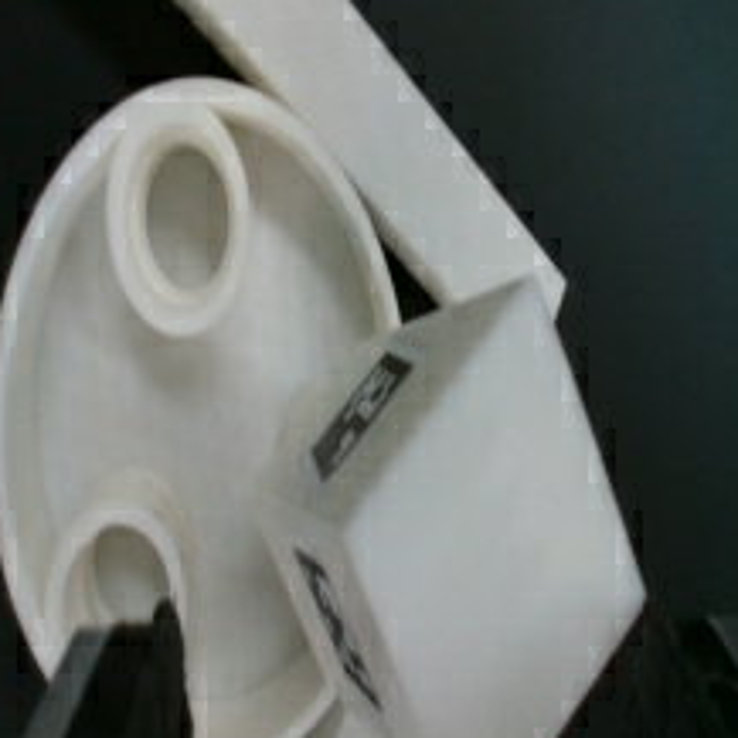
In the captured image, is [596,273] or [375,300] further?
[596,273]

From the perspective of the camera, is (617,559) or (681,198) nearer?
(617,559)

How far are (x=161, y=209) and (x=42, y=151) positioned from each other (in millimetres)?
33

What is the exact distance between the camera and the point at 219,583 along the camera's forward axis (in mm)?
161

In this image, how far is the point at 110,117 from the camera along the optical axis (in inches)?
4.99

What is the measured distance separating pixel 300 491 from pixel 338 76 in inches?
2.49

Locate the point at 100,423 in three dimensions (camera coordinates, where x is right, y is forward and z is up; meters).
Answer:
(-0.075, 0.151, -0.009)

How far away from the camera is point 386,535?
0.08 metres

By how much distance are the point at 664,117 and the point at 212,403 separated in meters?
0.16

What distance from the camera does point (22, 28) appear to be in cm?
14.6

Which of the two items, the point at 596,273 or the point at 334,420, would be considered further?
the point at 596,273

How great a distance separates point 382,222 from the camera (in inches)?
5.62

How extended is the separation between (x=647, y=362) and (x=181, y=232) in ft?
0.52

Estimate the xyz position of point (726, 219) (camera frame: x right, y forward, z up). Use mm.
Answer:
(130, 195, 31)

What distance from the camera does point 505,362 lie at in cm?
7.9

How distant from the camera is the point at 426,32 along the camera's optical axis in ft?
0.55

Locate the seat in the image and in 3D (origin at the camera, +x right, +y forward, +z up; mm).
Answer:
[127, 403], at (-68, 152, -5)

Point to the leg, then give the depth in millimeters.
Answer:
(484, 505), 79 millimeters

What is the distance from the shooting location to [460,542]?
0.258 ft
